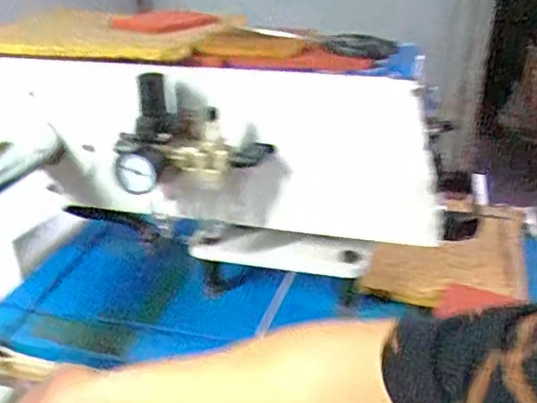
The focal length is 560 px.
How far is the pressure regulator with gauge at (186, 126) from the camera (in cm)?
51.5
